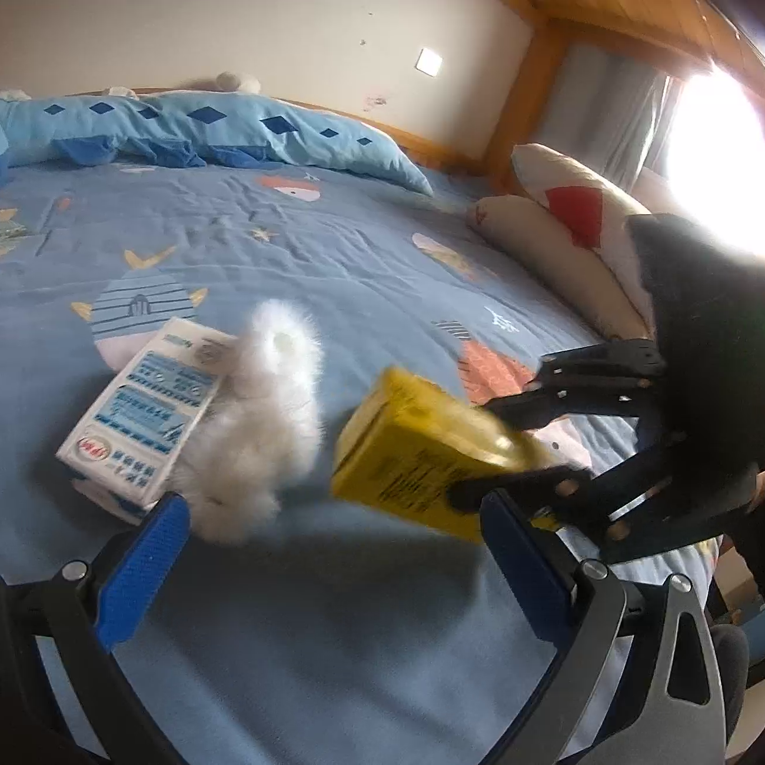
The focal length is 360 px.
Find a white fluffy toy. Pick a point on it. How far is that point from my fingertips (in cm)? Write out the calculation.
Where the fingertips would meet: pixel (333, 487), depth ≈ 13.1 cm
White fluffy toy: pixel (262, 424), depth ≈ 15.7 cm
Forward = object depth - fingertip depth = 15.7 - 13.1 = 2.6 cm
Right of the fingertips ≈ -3.1 cm
Down from the fingertips ≈ -2.1 cm
Total distance = √(forward² + right² + down²) = √(2.6² + (-3.1)² + (-2.1)²) = 4.6 cm
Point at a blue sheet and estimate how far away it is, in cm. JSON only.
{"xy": [273, 265], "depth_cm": 37.6}
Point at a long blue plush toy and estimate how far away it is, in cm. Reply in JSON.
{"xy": [145, 126], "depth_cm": 54.1}
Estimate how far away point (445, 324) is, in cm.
37.4
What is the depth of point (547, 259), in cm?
65.9
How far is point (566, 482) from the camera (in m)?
0.113
